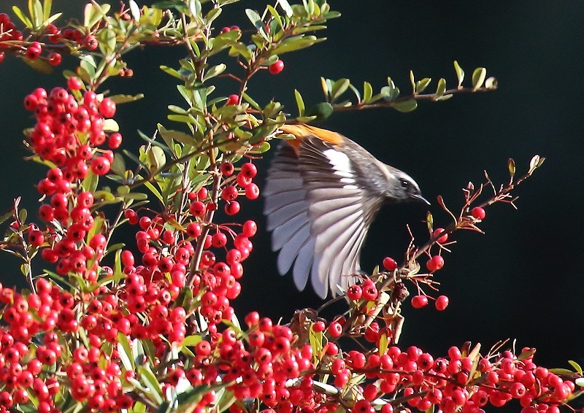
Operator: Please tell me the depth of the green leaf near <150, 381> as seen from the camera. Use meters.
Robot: Its depth is about 0.592 m.
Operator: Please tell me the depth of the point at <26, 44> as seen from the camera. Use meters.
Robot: Its depth is about 0.649 m.
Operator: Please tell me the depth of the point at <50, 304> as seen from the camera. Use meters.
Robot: Its depth is about 0.613 m.
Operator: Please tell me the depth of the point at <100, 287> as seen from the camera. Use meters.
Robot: Its depth is about 0.623 m.
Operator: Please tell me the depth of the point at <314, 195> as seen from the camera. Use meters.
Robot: Its depth is about 0.877 m.
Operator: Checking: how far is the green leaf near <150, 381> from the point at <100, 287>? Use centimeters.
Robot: Somewhere around 6.1 cm.
